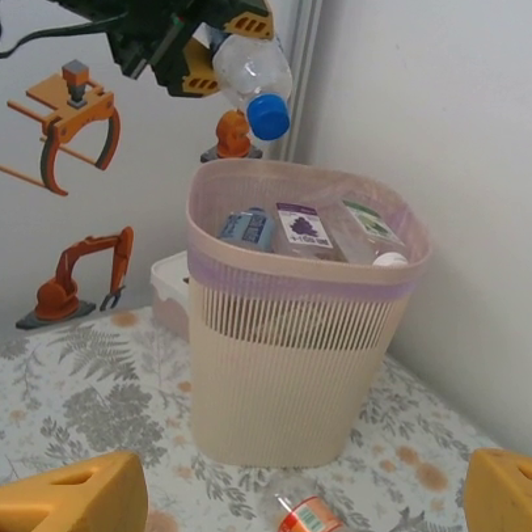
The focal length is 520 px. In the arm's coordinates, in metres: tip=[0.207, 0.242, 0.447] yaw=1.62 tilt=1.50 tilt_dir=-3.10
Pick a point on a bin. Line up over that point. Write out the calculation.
Bin: at (295, 330)
Spot straight below the gripper: below the image
Offset right in the image ≈ 0.031 m
Offset up in the image ≈ 0.341 m
Image right, in the arm's axes = (cos(yaw), sin(yaw)) = (cos(1.62), sin(1.62)) = (-0.049, 0.999)
Image up, in the arm's axes = (-sin(yaw), cos(yaw)) = (-0.999, -0.049)
Move = offset right * image right + offset up * image up = 0.031 * (-0.049, 0.999) + 0.341 * (-0.999, -0.049) = (-0.342, 0.014) m
New position = tip + move = (0.207, 0.242) + (-0.342, 0.014) = (-0.135, 0.256) m
Length of the move = sqrt((-0.342)^2 + 0.014^2) = 0.342 m
Lined up before moving (within 0.02 m)? 0.342 >= 0.02, so no
